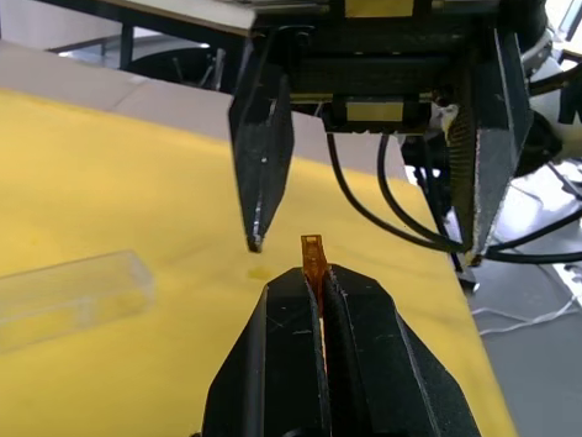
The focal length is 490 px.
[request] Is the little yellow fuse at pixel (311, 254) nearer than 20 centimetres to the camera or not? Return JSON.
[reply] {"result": true}
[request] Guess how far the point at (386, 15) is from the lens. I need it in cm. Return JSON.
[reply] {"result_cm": 14.9}
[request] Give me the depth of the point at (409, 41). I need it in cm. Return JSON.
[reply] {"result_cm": 15.3}
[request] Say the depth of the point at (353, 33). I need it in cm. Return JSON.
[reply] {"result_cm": 15.6}
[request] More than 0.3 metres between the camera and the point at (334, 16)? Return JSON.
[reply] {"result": false}
